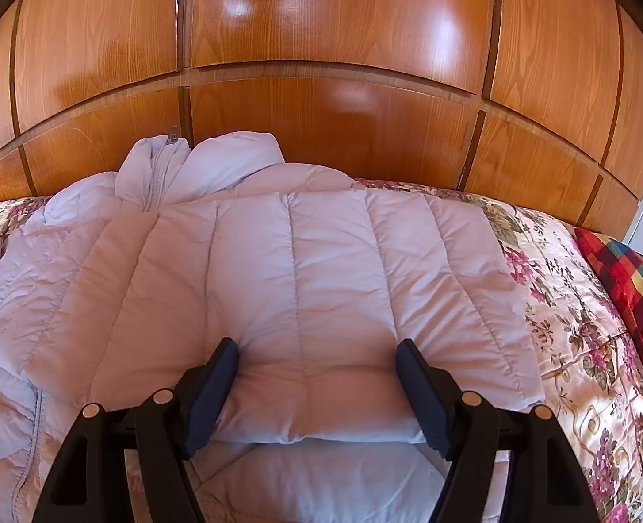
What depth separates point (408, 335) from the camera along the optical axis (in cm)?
11.6

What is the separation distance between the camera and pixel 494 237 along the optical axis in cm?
15.6

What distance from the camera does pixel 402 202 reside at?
0.17 m

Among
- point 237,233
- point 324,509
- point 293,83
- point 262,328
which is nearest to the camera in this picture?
point 324,509

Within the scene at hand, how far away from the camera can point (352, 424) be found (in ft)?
0.30

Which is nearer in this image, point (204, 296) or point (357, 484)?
point (357, 484)

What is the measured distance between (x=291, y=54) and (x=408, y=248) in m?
0.27

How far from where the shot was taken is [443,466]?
0.269ft

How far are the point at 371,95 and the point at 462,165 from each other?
0.545ft

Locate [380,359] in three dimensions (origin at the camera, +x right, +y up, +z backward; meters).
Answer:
(0.026, -0.042, -0.110)

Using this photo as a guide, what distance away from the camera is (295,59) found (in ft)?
0.82

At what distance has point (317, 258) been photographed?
14.5cm

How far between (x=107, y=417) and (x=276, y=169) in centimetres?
21.4

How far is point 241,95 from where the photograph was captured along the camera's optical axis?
0.27 meters

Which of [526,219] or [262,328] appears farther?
[526,219]

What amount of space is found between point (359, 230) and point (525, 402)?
13.1 centimetres

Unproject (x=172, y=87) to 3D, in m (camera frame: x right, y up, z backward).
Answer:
(-0.185, 0.222, -0.253)

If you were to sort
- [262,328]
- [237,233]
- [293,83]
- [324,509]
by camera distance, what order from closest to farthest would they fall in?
1. [324,509]
2. [262,328]
3. [237,233]
4. [293,83]

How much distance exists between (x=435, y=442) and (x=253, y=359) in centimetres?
8.0

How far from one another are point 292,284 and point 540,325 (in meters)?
0.19

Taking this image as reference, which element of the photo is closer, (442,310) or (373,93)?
(442,310)

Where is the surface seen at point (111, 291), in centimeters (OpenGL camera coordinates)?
(-12.1, -1.6, -12.2)

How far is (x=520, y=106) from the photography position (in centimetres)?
27.1
